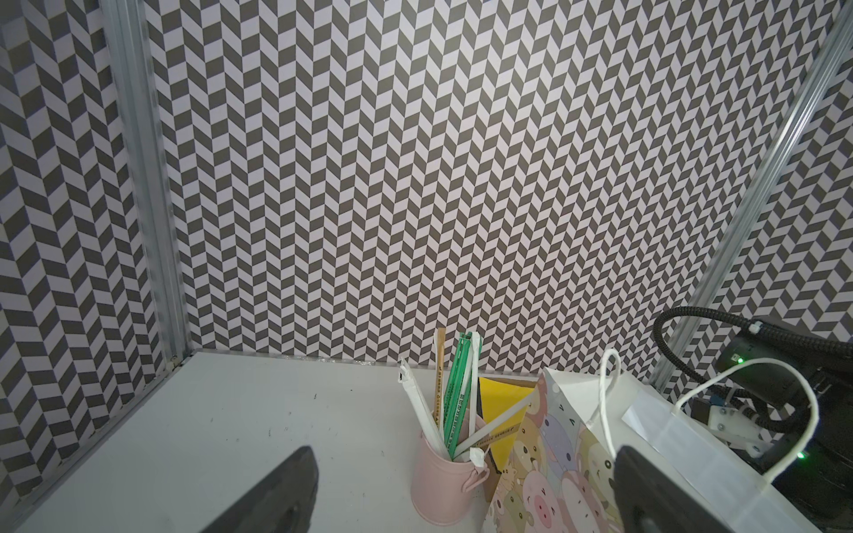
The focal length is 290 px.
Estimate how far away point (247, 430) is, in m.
0.464
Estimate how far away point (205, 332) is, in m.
0.605
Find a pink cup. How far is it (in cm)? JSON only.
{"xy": [445, 480], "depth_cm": 37.9}
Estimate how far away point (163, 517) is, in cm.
34.9
